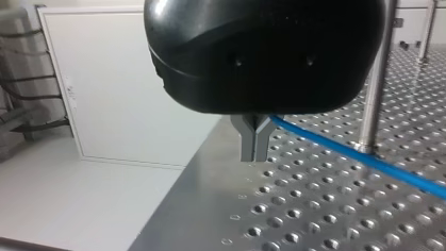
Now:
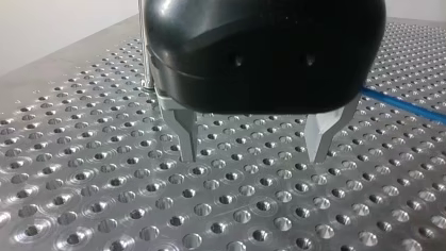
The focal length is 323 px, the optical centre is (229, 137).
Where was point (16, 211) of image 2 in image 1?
out of view
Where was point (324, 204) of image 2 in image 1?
out of view
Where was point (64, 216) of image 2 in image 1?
out of view
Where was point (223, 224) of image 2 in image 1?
out of view
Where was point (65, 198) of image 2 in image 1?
out of view
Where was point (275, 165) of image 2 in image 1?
out of view
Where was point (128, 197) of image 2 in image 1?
out of view
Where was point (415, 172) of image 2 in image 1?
out of view
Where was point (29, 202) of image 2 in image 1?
out of view
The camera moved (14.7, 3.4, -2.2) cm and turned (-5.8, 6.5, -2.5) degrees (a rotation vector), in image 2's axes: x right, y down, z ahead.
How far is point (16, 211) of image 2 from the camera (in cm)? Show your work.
Same point in image 1: out of view, so can't triangulate
Depth by eye ≈ 15.4 cm
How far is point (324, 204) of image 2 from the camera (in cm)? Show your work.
Same point in image 1: out of view, so can't triangulate
Depth by eye ≈ 17.2 cm
